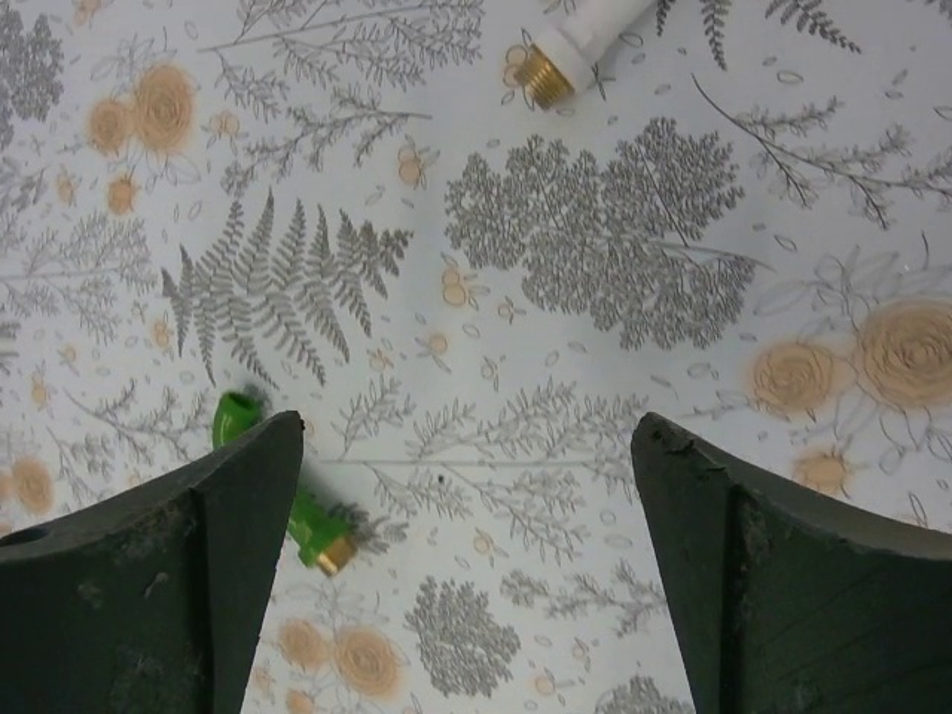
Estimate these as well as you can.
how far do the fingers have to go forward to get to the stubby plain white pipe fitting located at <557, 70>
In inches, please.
5.4

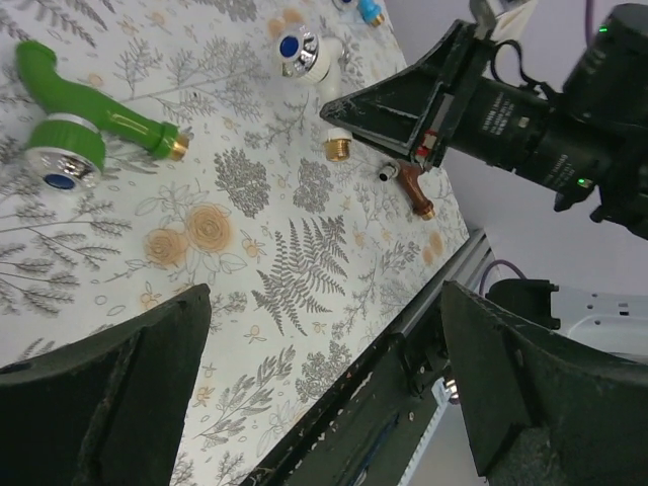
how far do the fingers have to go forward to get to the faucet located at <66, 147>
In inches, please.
3.7

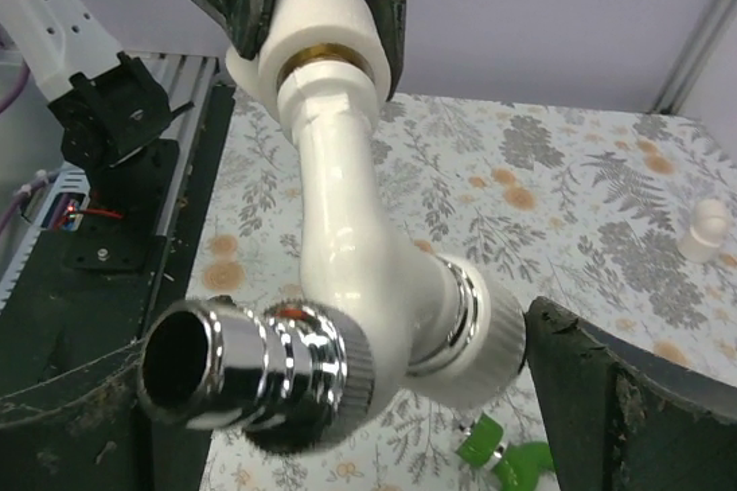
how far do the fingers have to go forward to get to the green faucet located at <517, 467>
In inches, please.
1.5

